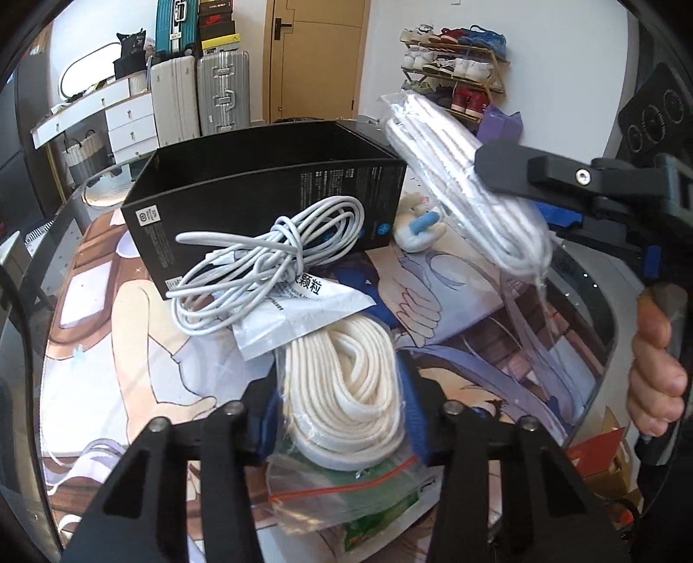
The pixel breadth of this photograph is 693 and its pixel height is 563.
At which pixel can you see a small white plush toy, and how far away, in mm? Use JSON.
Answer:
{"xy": [418, 225], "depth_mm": 192}

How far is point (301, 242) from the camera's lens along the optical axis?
0.129m

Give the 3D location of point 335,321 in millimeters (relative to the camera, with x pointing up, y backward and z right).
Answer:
(-16, -124, -5)

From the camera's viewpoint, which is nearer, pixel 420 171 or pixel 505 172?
pixel 505 172

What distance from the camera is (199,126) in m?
1.332

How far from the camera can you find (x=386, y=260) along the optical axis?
199mm

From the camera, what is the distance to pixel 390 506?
0.082 meters

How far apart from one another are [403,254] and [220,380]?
0.521 feet

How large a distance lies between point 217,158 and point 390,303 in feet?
0.639

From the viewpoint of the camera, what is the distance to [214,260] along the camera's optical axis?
0.125 m

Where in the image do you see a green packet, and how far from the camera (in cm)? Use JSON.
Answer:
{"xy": [381, 516], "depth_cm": 8.0}

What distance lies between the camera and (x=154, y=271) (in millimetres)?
133

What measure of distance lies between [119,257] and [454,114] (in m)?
1.618

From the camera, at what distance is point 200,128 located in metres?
1.357

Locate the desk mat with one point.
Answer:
(108,347)

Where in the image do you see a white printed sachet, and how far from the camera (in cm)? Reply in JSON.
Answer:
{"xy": [295, 316], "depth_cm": 11.7}

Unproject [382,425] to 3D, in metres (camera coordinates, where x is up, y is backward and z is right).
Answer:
(-0.053, -0.091, 0.014)

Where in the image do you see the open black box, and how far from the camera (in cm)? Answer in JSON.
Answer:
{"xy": [260, 182], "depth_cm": 13.1}

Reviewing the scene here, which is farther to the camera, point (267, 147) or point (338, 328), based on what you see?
point (267, 147)

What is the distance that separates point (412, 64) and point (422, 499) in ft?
6.101

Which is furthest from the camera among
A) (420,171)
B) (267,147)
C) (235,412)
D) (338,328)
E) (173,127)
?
(173,127)

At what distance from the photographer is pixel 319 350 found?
110mm
